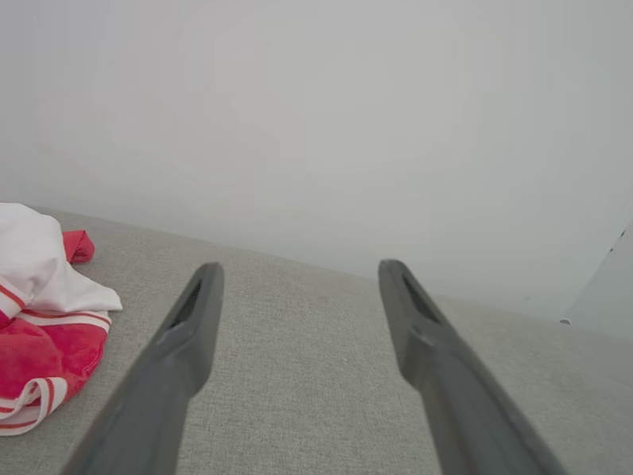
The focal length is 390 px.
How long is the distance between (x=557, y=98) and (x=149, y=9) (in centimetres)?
58.4

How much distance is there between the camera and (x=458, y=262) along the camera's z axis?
68.5 centimetres

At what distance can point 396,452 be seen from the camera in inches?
10.27

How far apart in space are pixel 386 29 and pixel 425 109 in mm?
124

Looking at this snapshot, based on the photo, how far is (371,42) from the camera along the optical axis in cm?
50.0

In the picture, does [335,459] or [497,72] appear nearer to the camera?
[335,459]

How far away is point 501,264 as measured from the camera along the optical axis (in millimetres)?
699

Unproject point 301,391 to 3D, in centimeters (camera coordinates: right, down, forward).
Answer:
(-1.1, 10.9, 28.2)

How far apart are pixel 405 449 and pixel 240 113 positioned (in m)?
0.432

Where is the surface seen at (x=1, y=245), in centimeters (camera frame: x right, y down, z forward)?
(-20.1, 0.6, 23.7)

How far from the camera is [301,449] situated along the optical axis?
245mm

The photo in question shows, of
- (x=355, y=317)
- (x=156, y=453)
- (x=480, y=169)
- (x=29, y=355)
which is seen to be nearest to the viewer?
(x=156, y=453)

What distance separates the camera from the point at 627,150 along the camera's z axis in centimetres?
63.2

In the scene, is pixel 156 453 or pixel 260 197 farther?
pixel 260 197

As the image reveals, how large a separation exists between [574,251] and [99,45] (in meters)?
0.825

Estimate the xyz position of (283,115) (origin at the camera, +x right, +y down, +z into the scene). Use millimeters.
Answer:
(-46, -168, 527)

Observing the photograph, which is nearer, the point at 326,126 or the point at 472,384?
the point at 472,384

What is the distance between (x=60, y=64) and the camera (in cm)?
45.8

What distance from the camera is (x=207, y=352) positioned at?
0.082 metres

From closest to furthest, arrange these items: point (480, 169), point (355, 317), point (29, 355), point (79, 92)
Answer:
point (29, 355), point (355, 317), point (79, 92), point (480, 169)

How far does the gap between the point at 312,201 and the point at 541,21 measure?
1.343 feet

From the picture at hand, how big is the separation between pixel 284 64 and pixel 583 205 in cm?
55.7

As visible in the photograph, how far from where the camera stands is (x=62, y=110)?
48.4 centimetres
